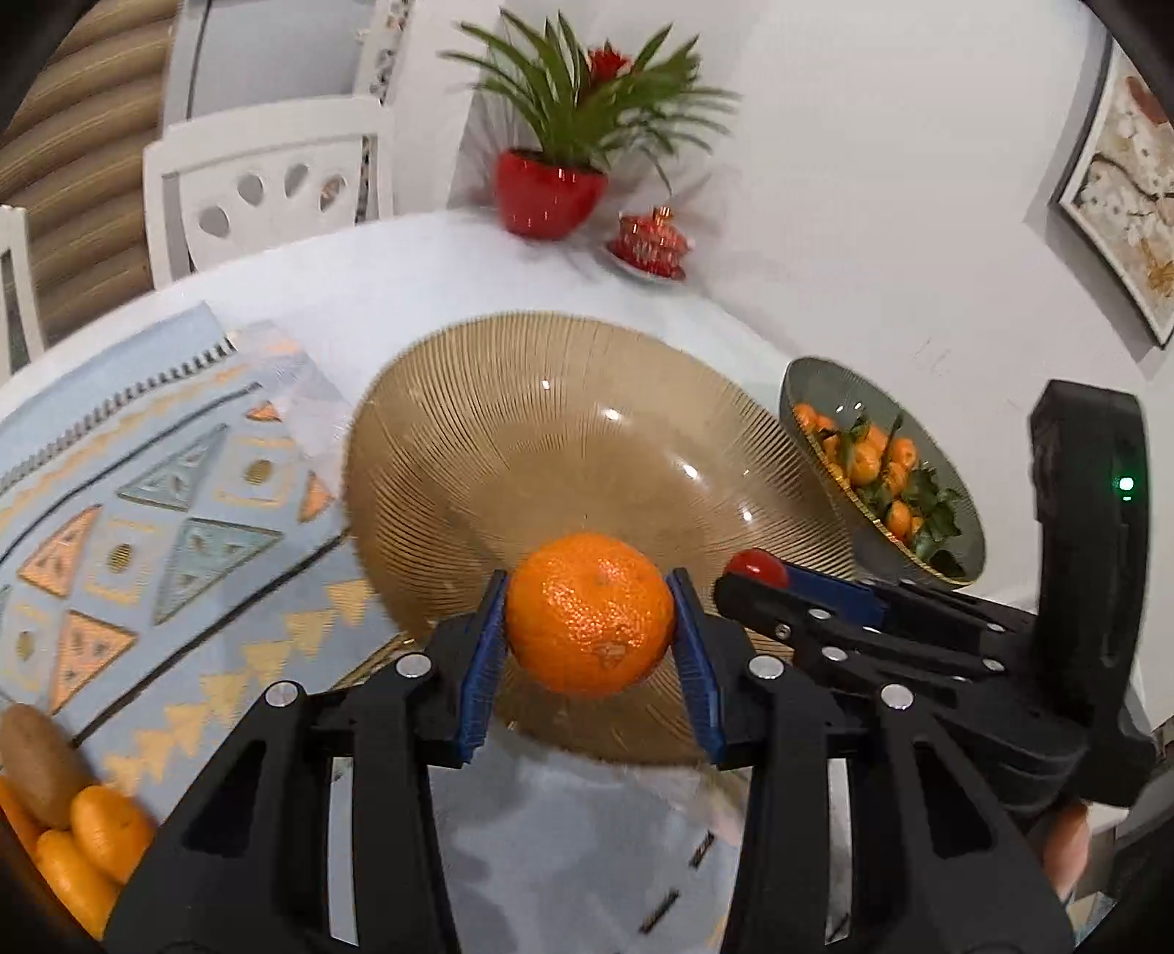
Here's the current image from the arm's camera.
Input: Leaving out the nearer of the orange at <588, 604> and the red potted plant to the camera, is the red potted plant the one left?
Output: yes
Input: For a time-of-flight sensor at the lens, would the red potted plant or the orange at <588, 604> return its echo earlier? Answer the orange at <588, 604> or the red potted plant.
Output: the orange
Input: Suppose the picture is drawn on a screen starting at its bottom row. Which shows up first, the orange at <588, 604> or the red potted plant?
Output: the orange
